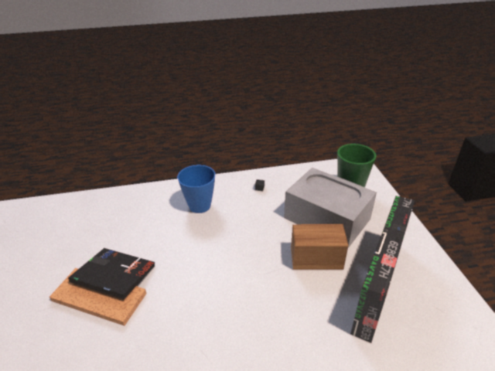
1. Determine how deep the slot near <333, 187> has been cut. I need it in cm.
Approximately 0.6 cm.
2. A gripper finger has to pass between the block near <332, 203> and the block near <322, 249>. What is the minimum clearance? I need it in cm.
Approximately 0.8 cm.
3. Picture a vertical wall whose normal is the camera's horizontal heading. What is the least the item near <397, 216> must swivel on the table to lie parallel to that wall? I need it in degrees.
Approximately 62°.
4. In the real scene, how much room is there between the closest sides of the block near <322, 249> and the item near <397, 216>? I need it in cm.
Approximately 3.9 cm.
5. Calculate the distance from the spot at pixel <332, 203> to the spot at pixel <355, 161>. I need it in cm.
Approximately 13.8 cm.
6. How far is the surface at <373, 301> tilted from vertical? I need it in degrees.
Approximately 0°.
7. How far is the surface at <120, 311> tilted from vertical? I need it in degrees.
Approximately 90°.
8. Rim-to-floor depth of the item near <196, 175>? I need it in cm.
Approximately 6.1 cm.
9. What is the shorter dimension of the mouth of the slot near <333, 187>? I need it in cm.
Approximately 4.2 cm.
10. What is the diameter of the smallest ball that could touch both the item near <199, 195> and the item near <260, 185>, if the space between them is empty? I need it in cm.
Approximately 8.4 cm.
